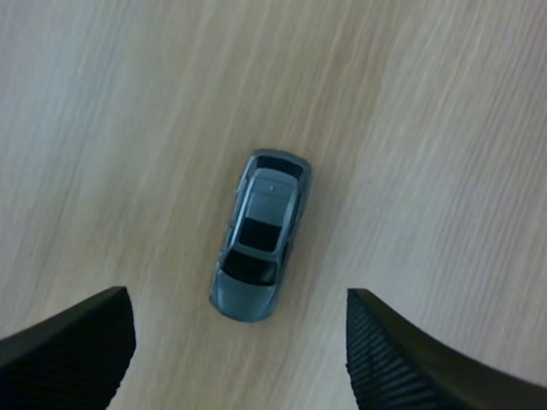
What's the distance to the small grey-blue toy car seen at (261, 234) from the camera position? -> Approx. 0.141 metres
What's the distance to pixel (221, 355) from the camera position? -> Approx. 0.166 metres
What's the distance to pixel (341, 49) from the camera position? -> Approx. 0.153 metres
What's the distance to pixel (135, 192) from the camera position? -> Approx. 0.156 metres
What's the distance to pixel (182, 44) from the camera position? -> Approx. 0.150 metres
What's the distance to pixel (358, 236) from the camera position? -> Approx. 0.162 metres
